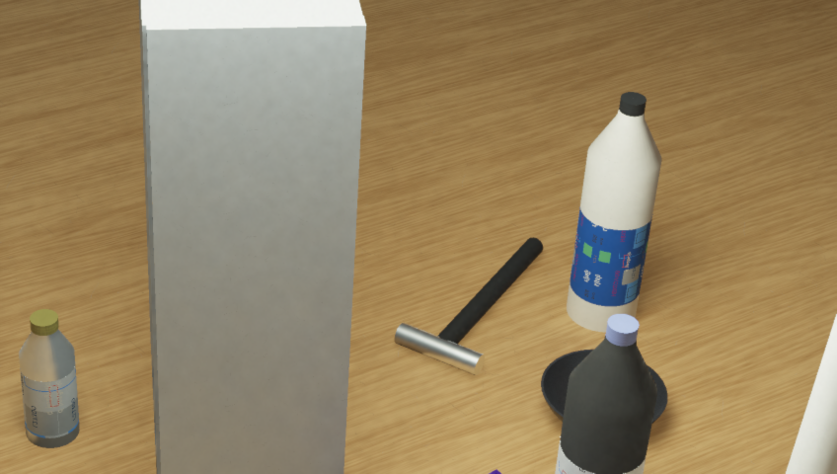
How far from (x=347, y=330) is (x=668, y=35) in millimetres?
1331

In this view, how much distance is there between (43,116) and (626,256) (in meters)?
0.906

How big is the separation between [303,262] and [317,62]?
0.208 metres

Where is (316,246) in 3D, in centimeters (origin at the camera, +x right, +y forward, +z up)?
(-9.3, 157.2, -0.9)

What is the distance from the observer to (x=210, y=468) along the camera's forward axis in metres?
1.709

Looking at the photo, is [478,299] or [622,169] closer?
[622,169]

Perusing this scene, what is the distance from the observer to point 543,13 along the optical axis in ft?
9.325

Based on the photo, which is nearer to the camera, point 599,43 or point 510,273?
point 510,273

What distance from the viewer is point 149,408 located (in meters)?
1.982

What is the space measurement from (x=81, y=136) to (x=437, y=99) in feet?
1.742

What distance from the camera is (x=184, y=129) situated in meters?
1.480

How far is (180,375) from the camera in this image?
1.635m

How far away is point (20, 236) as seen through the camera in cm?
224.1

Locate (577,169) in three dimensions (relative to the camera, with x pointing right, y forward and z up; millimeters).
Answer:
(227, 2457, 96)

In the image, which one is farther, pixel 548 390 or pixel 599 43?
pixel 599 43

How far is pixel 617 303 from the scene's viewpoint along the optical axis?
2128 millimetres

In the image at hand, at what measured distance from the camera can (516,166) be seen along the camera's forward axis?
8.050 ft
